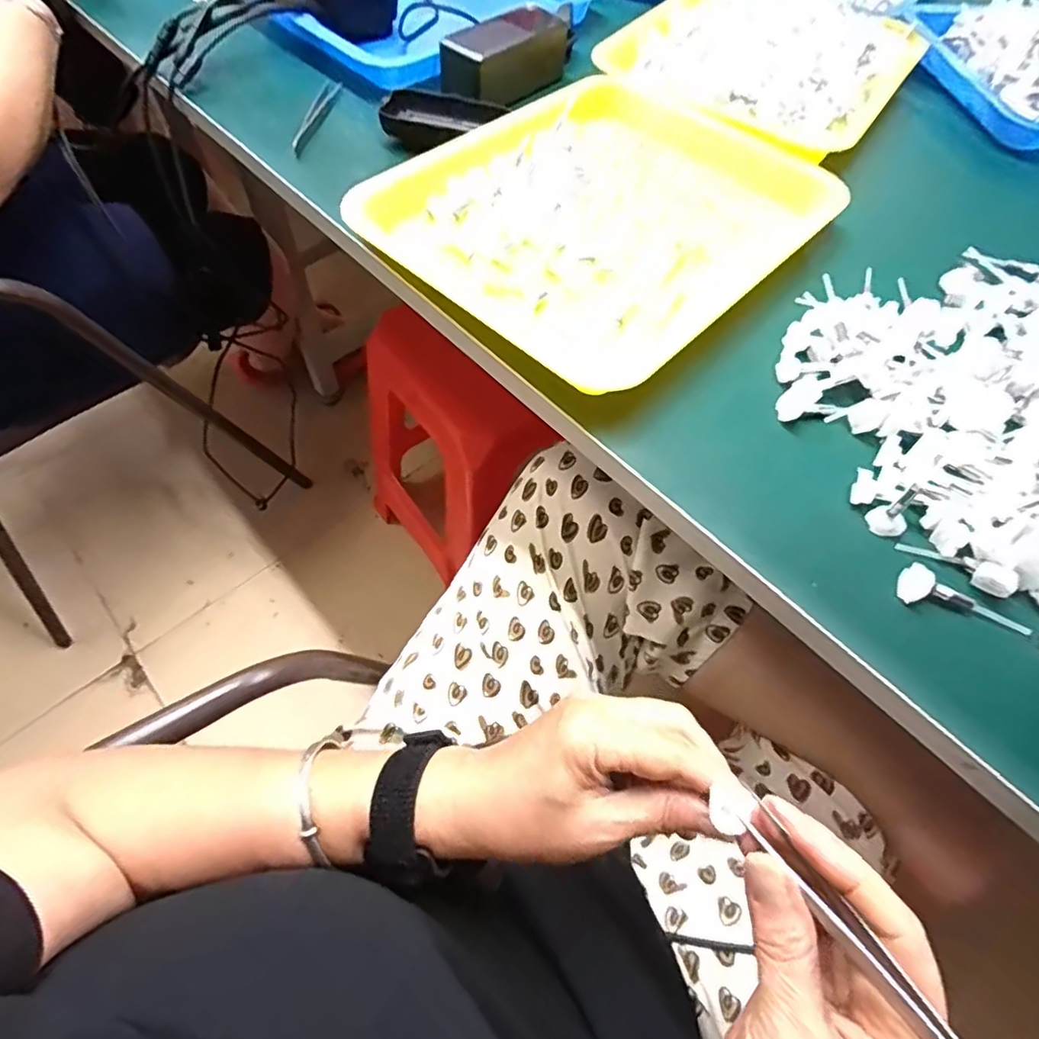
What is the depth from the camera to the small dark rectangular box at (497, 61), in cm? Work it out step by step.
Opposite edges: (440, 84), (569, 35)
Real span across the view ~ 13.2 cm
Span in the image = sqrt((569 - 440)**2 + (84 - 35)**2) = 138 px
Focal length ~ 580 px
Distance = focal length * real span / span in the image = 580 * 13.2 / 138 = 55.5 cm
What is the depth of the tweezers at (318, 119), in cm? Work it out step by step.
Opposite edges: (339, 83), (293, 153)
Real span across the view ~ 7.5 cm
Span in the image = sqrt((339 - 293)**2 + (153 - 83)**2) = 84 px
Distance = focal length * real span / span in the image = 580 * 7.5 / 84 = 51.8 cm
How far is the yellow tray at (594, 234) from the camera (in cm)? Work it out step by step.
Opposite edges: (341, 215), (849, 196)
Real span across the view ~ 39.6 cm
Span in the image = sqrt((849 - 341)**2 + (215 - 196)**2) = 508 px
Distance = focal length * real span / span in the image = 580 * 39.6 / 508 = 45.2 cm
